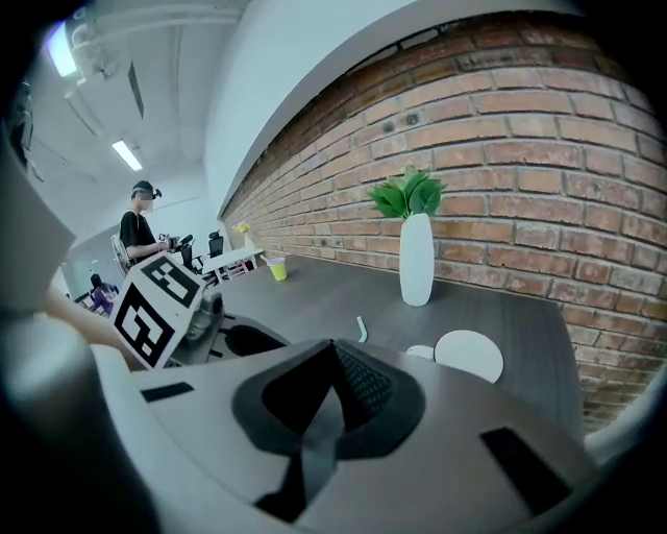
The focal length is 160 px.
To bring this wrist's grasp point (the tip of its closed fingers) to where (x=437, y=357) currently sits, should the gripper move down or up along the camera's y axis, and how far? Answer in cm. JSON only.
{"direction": "down", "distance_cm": 4.3}

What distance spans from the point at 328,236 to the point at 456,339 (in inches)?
24.66

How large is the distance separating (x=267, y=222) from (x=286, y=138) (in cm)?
68.5

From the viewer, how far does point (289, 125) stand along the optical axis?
607mm

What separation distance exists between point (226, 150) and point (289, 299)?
1453mm

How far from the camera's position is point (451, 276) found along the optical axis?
1.241 feet

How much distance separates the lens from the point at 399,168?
1.243 feet

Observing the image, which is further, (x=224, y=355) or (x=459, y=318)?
(x=459, y=318)

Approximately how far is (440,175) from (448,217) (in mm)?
106

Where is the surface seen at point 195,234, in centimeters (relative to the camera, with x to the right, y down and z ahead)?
(-345.9, -72.8, 315.6)

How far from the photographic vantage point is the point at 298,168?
2.247 ft

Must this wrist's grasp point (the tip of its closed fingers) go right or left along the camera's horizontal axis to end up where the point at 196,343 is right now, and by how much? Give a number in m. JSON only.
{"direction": "left", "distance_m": 0.114}

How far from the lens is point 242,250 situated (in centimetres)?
161.4

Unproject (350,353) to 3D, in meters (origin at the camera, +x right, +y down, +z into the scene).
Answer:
(0.010, 0.053, 0.085)

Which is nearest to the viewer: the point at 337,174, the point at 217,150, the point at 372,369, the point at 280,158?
the point at 372,369

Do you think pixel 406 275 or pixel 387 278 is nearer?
pixel 406 275

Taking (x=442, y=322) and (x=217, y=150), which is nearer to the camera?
(x=442, y=322)

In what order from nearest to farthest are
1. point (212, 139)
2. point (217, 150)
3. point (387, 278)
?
point (387, 278) → point (217, 150) → point (212, 139)

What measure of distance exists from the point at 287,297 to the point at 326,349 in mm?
434

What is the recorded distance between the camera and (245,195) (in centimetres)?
140.4

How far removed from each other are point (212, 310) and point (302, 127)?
2.531 ft

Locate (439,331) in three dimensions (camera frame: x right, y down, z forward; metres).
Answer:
(0.202, 0.130, 0.254)

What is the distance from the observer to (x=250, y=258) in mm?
1424

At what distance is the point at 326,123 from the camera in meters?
0.473

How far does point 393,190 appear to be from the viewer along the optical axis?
28.7 cm

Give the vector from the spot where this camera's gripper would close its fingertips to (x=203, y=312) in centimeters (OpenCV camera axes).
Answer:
(-12.5, -0.3, 2.2)

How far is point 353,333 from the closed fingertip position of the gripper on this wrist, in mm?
225
